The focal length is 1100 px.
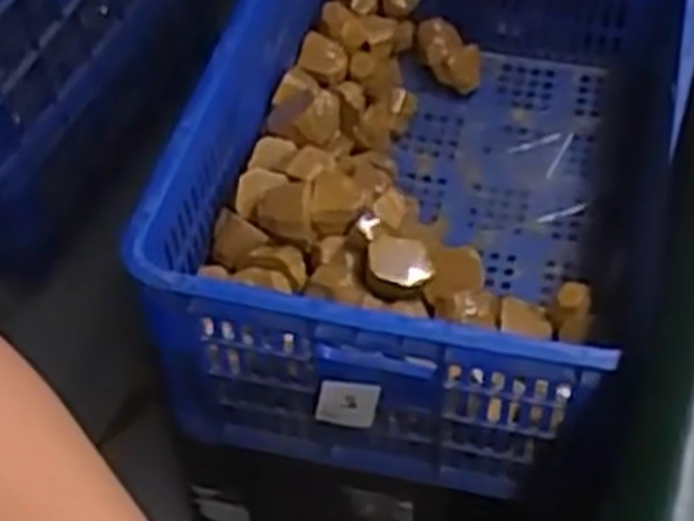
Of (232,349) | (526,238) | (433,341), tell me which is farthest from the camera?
(526,238)

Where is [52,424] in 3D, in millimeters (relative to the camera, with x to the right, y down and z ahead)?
(-104, 58, 395)

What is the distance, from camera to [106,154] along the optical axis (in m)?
1.503

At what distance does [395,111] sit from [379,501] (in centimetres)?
41.6

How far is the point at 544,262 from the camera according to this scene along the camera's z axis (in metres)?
1.102

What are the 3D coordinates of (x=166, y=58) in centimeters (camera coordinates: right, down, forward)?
(-25.6, -28.6, 159.2)

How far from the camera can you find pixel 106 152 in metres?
1.505

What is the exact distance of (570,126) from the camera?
1.192 metres

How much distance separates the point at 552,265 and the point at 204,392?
377mm

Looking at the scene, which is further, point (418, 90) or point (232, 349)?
point (418, 90)

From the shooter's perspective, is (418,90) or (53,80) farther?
(53,80)

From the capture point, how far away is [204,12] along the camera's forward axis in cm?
165.2

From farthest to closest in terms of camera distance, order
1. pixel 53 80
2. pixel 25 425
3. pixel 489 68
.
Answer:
pixel 53 80 → pixel 489 68 → pixel 25 425

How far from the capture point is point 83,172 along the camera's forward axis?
4.864 feet

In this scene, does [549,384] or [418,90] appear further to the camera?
[418,90]

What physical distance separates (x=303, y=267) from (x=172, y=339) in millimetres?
134

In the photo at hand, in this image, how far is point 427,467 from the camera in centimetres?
95.1

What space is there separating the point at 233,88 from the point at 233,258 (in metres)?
0.165

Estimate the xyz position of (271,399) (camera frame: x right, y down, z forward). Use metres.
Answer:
(-0.063, 0.118, 0.933)

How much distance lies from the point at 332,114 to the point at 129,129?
21.04 inches

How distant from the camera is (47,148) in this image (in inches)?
57.10

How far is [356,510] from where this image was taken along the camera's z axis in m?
1.172

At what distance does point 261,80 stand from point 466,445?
1.356 feet
